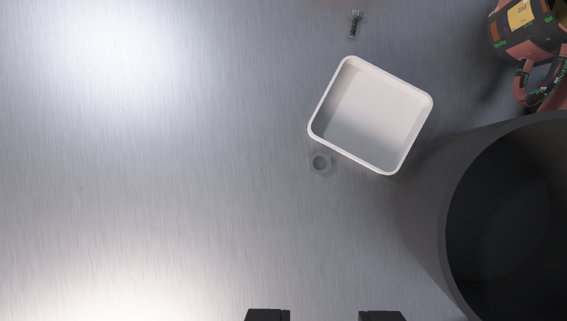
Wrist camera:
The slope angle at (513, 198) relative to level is 0°.
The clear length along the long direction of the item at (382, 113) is 8.0 cm.
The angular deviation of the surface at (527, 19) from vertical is 1°.
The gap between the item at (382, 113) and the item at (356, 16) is 2.0 cm.
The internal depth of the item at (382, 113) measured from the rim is 2.1 cm.
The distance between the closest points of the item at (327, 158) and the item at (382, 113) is 0.6 cm.
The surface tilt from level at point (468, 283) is 85°.
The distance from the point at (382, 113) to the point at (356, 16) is 8.7 cm.
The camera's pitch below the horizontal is 88°.
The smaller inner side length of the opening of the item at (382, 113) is 7.1 cm.
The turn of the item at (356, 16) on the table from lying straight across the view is 79°.
